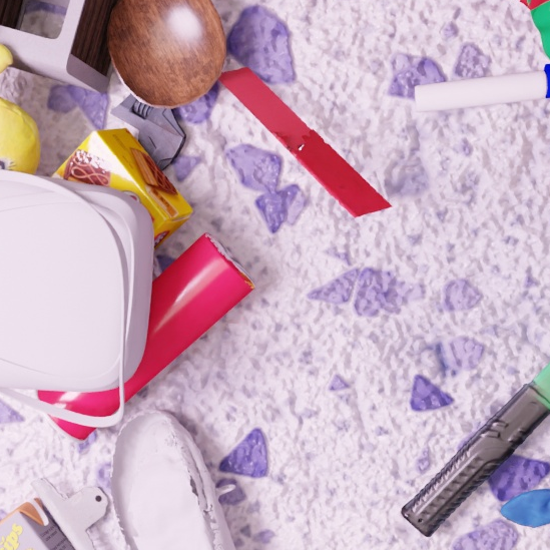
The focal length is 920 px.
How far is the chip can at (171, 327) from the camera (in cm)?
84.7
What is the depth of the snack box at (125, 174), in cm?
83.9
